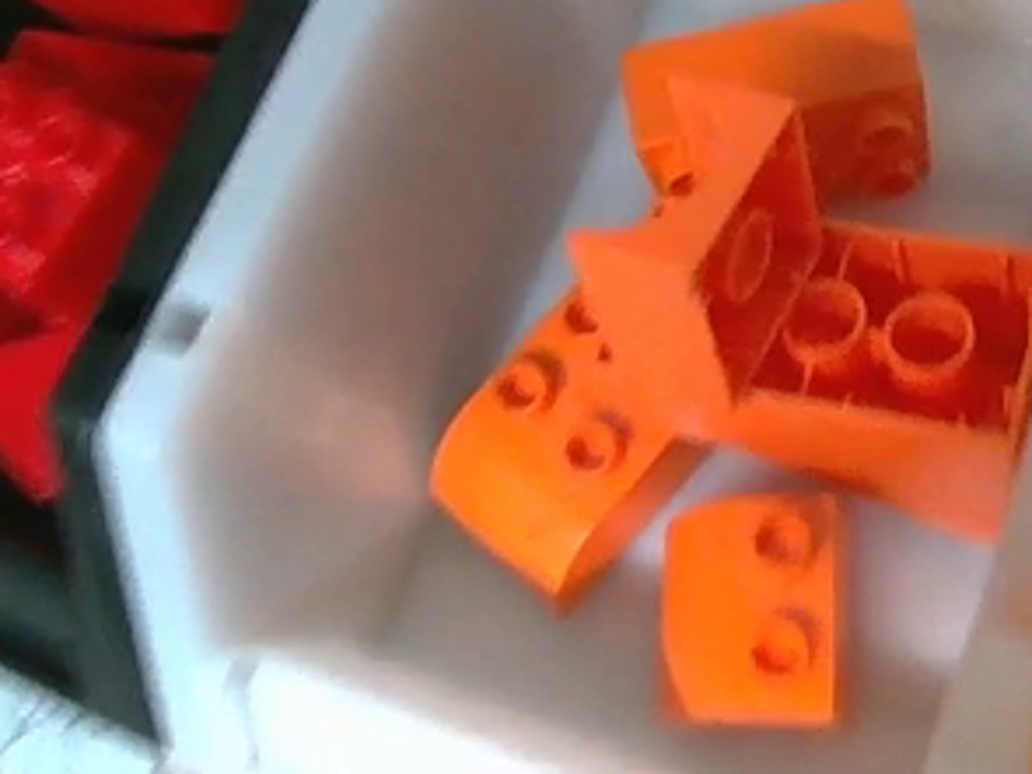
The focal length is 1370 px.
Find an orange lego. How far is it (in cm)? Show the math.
Pixel: (750, 562)
Edge pixels: (752, 495), (752, 723)
Span in pixels = 723 - 495 = 228 px
Actual span ≈ 3.2 cm
Depth = focal length * actual span / span in pixels = 1370 * 3.2 / 228 = 19.2 cm
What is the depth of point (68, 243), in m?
0.220
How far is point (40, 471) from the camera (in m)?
0.225
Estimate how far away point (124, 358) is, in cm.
17.5
